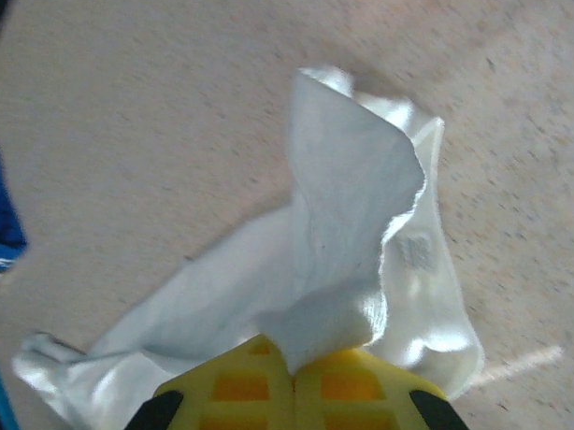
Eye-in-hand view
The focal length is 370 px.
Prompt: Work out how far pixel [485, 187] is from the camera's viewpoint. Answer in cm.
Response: 22.4

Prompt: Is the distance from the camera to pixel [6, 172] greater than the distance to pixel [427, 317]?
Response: Yep.

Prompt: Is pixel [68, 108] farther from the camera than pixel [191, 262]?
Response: Yep.

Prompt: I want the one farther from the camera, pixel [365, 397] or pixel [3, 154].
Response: pixel [3, 154]

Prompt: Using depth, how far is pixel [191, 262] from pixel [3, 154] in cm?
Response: 41.0

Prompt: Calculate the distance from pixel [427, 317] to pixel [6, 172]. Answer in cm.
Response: 62.9

